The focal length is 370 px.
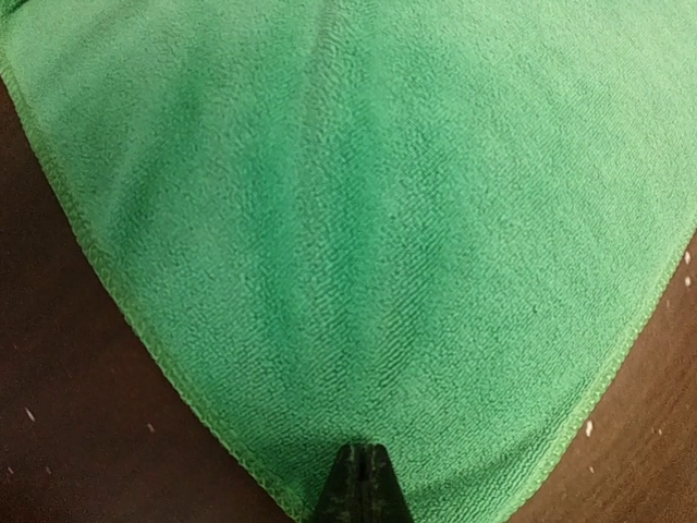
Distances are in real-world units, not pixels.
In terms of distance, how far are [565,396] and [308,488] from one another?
8.2 centimetres

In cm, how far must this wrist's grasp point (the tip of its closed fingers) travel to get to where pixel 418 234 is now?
6.5

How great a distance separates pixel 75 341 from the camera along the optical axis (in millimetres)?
87

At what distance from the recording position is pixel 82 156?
88 millimetres

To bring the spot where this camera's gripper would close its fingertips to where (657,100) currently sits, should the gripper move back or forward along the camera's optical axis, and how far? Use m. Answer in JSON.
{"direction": "forward", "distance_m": 0.018}

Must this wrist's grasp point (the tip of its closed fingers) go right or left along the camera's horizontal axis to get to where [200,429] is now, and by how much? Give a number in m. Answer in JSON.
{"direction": "left", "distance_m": 0.046}

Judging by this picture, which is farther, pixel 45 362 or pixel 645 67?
pixel 645 67

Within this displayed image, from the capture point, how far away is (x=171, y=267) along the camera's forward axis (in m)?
0.090

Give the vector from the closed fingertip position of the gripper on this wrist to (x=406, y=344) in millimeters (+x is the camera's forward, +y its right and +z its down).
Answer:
(1, 12, -34)

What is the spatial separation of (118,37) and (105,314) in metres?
0.092

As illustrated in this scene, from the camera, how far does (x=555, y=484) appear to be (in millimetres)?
103

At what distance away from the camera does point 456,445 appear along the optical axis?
9.3cm

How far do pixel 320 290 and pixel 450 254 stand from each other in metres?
0.036

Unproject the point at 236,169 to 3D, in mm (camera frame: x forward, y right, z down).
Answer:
(92, -33, -28)

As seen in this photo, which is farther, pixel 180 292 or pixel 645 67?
pixel 645 67

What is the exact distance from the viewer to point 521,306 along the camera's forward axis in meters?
0.098

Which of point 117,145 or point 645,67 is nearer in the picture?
point 117,145

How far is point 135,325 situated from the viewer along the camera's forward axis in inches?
3.52

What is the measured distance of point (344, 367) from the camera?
9.2 cm

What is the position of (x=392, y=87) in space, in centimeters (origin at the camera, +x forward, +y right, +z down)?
(9.8, 1.0, -5.4)

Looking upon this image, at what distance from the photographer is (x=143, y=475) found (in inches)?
3.49

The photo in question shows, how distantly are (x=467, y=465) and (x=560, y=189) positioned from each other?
89mm

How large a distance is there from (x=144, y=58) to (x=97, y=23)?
3.1 cm

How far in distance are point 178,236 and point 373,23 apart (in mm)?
88

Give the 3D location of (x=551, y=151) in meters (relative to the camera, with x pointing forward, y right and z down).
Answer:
(0.103, 0.063, -0.039)
